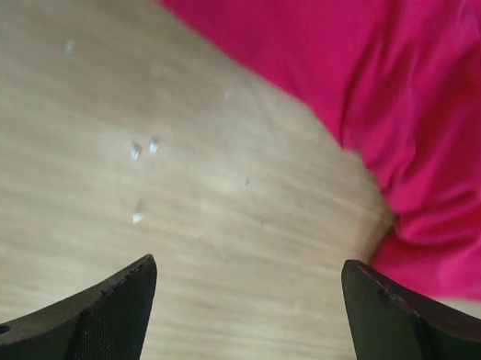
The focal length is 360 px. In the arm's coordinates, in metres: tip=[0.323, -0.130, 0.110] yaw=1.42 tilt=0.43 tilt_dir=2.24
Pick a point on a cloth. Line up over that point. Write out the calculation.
Cloth: pixel (436, 87)
Where the gripper would land: (206, 171)
Offset right in the image: about 0.141 m
Offset up in the image: about 0.049 m
Image right, in the arm's axes = (cos(yaw), sin(yaw)) = (cos(1.42), sin(1.42)) = (0.150, 0.989)
Image up, in the arm's axes = (-sin(yaw), cos(yaw)) = (-0.989, 0.150)
Move = offset right * image right + offset up * image up = 0.141 * (0.150, 0.989) + 0.049 * (-0.989, 0.150) = (-0.027, 0.147) m
Target = tip + move = (0.323, -0.130) + (-0.027, 0.147) = (0.296, 0.017) m
Distance to move = sqrt((-0.027)^2 + 0.147^2) = 0.149 m
Lined up before moving (within 0.02 m)? 0.149 >= 0.02, so no
